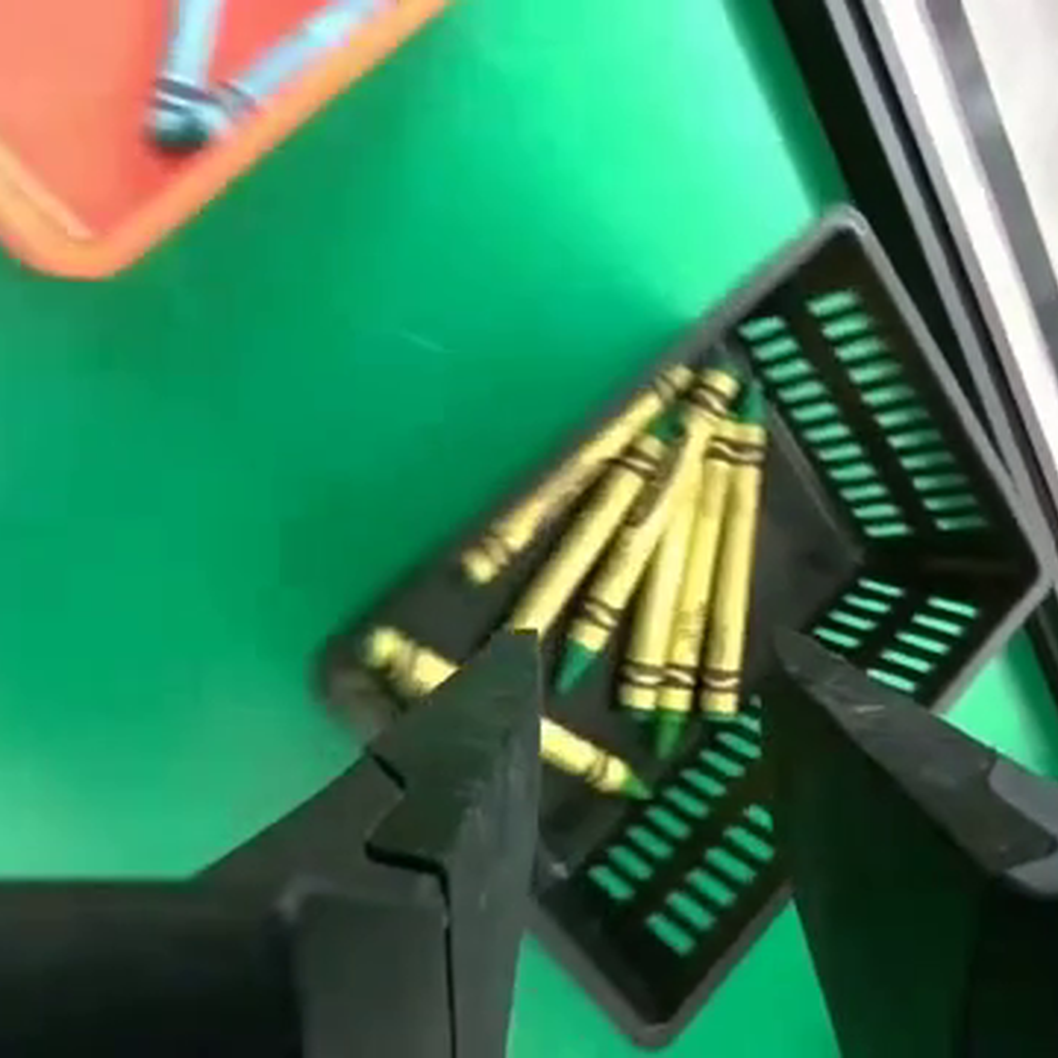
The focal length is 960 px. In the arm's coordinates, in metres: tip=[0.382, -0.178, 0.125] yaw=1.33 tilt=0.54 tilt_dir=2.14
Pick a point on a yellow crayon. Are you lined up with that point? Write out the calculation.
Yellow crayon: pixel (633, 471)
Going straight down, the gripper lands at: (425, 616)
Offset right in the image ≈ 0.051 m
Offset up in the image ≈ 0.035 m
Image right, in the arm's axes = (cos(yaw), sin(yaw)) = (cos(1.33), sin(1.33)) = (0.238, 0.971)
Image up, in the arm's axes = (-sin(yaw), cos(yaw)) = (-0.971, 0.238)
Move = offset right × image right + offset up × image up = 0.051 × (0.238, 0.971) + 0.035 × (-0.971, 0.238) = (-0.022, 0.058) m
New position = tip + move = (0.382, -0.178) + (-0.022, 0.058) = (0.360, -0.120) m
Distance to move = √((-0.022)² + 0.058²) = 0.062 m
Lined up (within 0.02 m)? 0.062 ≥ 0.02, so no
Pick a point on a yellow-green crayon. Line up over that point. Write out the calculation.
Yellow-green crayon: pixel (509, 533)
Going straight down, the gripper lands at: (425, 616)
Offset right in the image ≈ 0.011 m
Offset up in the image ≈ 0.019 m
Image right, in the arm's axes = (cos(yaw), sin(yaw)) = (cos(1.33), sin(1.33)) = (0.238, 0.971)
Image up, in the arm's axes = (-sin(yaw), cos(yaw)) = (-0.971, 0.238)
Move = offset right × image right + offset up × image up = 0.011 × (0.238, 0.971) + 0.019 × (-0.971, 0.238) = (-0.016, 0.015) m
New position = tip + move = (0.382, -0.178) + (-0.016, 0.015) = (0.366, -0.163) m
Distance to move = √((-0.016)² + 0.015²) = 0.022 m
Lined up before the move (within 0.02 m)? 0.022 ≥ 0.02, so no
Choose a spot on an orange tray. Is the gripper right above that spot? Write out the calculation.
Orange tray: pixel (7, 83)
Going straight down, the gripper lands at: (425, 616)
Offset right in the image ≈ -0.087 m
Offset up in the image ≈ 0.107 m
Image right, in the arm's axes = (cos(yaw), sin(yaw)) = (cos(1.33), sin(1.33)) = (0.238, 0.971)
Image up, in the arm's axes = (-sin(yaw), cos(yaw)) = (-0.971, 0.238)
Move = offset right × image right + offset up × image up = -0.087 × (0.238, 0.971) + 0.107 × (-0.971, 0.238) = (-0.125, -0.059) m
New position = tip + move = (0.382, -0.178) + (-0.125, -0.059) = (0.257, -0.237) m
Distance to move = √((-0.125)² + (-0.059)²) = 0.138 m
Lined up (within 0.02 m)? 0.138 ≥ 0.02, so no
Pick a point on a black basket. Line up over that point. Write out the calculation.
Black basket: pixel (894, 548)
Going straight down, the gripper lands at: (425, 616)
Offset right in the image ≈ 0.132 m
Offset up in the image ≈ 0.017 m
Image right, in the arm's axes = (cos(yaw), sin(yaw)) = (cos(1.33), sin(1.33)) = (0.238, 0.971)
Image up, in the arm's axes = (-sin(yaw), cos(yaw)) = (-0.971, 0.238)
Move = offset right × image right + offset up × image up = 0.132 × (0.238, 0.971) + 0.017 × (-0.971, 0.238) = (0.015, 0.132) m
New position = tip + move = (0.382, -0.178) + (0.015, 0.132) = (0.397, -0.046) m
Distance to move = √(0.015² + 0.132²) = 0.133 m
Lined up before the move (within 0.02 m)? 0.133 ≥ 0.02, so no
